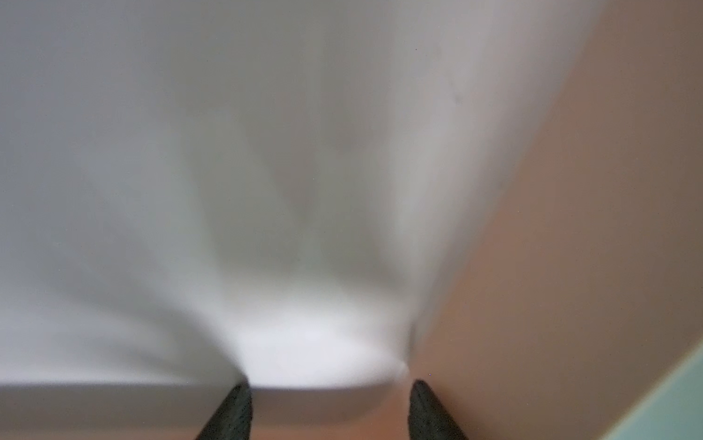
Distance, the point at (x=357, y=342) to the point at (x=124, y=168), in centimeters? 7.3
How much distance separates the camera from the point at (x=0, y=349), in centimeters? 7.0
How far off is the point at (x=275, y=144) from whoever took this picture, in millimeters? 63
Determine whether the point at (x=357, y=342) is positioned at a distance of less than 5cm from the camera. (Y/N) N
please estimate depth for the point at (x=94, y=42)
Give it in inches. 1.9
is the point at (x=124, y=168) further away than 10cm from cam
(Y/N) N
